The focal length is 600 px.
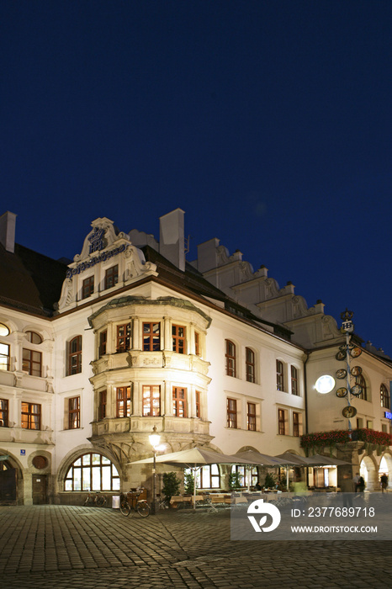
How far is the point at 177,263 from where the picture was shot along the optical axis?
37.2 m

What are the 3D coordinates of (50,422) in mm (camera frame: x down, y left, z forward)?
(6923, 7876, 32531)

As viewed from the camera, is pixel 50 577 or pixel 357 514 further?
pixel 357 514

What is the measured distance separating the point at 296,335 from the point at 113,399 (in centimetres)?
1797

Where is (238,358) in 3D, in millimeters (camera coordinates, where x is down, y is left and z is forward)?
(3680, -2429, 34469)

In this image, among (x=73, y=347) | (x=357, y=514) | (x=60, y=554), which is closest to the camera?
(x=60, y=554)

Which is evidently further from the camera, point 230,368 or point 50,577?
point 230,368

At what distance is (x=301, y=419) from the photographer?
132 feet

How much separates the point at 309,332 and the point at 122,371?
58.6ft

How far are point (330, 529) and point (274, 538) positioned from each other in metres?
2.78

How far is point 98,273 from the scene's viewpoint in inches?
1287

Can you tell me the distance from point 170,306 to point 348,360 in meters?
14.1

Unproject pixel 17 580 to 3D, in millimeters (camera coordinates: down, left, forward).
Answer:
(4667, 2921, 9852)

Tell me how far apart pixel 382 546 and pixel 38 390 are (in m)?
22.6

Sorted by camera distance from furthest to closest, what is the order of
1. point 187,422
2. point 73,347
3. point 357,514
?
point 73,347, point 187,422, point 357,514

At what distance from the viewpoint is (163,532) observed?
16562 millimetres

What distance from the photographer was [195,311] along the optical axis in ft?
98.0

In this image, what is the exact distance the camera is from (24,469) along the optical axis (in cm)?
3050

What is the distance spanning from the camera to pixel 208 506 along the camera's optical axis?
24719 mm

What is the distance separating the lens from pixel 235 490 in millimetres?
28812

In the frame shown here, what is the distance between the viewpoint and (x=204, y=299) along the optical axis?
1262 inches

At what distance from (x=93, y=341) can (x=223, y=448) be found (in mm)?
8780

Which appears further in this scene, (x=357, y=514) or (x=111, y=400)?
(x=111, y=400)
